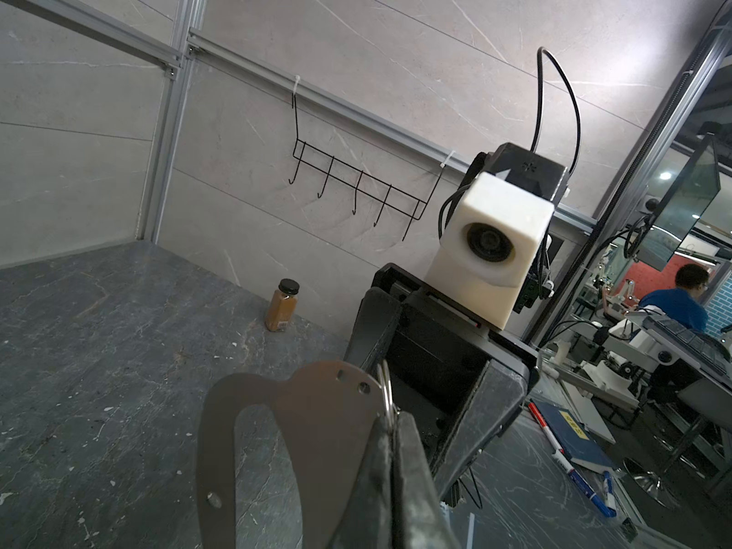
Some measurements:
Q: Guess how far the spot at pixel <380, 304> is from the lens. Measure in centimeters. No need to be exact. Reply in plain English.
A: The range from the camera to the spot at pixel <380, 304> is 16 cm.
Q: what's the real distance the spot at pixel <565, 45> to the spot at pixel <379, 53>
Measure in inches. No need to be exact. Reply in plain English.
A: Straight-line distance, the spot at pixel <565, 45> to the spot at pixel <379, 53>: 15 in.
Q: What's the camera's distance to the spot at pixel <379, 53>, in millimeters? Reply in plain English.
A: Measured from the camera, the spot at pixel <379, 53> is 656 mm away.
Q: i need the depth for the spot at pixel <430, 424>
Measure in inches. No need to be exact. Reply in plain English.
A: The spot at pixel <430, 424> has a depth from the camera of 7 in.
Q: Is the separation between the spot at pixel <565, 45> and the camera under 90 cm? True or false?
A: True
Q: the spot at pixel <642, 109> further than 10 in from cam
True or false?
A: True
